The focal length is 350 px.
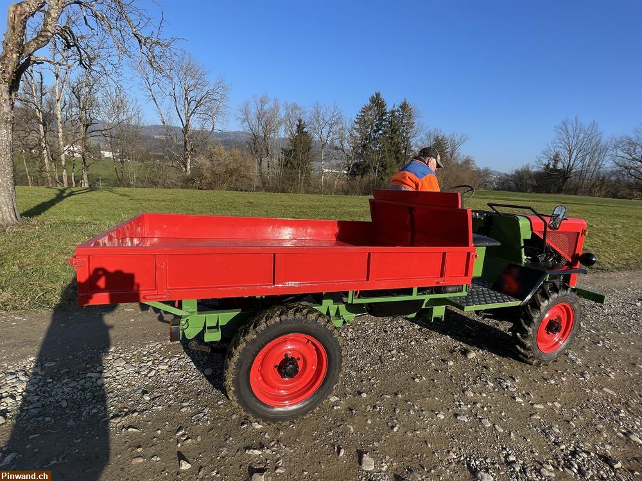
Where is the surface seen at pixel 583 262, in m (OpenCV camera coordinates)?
(2.92, 0.25, 3.91)

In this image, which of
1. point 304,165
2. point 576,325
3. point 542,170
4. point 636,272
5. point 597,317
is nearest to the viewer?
point 576,325

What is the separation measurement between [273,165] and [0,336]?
35.9 meters

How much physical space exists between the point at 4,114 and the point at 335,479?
898cm

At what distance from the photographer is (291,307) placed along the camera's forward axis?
264 centimetres

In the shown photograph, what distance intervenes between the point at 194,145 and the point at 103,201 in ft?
67.3

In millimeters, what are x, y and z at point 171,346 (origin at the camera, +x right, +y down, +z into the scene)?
(-1528, 1088, 3594)

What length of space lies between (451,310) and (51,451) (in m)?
4.57

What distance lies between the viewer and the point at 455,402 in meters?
3.03

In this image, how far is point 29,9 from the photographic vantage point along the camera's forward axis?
22.6 feet

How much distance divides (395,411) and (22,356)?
338cm

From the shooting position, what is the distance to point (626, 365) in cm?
387

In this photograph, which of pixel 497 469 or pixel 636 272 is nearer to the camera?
pixel 497 469

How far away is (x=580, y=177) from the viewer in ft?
178

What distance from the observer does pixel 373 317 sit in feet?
15.5

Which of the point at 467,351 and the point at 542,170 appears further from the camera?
the point at 542,170

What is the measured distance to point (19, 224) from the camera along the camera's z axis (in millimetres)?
7488

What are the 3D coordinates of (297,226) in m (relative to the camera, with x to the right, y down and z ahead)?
(-0.30, -0.18, 4.55)

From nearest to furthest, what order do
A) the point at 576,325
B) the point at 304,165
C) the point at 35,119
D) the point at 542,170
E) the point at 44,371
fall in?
the point at 44,371
the point at 576,325
the point at 35,119
the point at 304,165
the point at 542,170

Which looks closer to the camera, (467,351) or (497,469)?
(497,469)

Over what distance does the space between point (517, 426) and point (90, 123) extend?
33.0m

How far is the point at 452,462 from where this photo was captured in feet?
7.84

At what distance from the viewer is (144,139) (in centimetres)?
3331
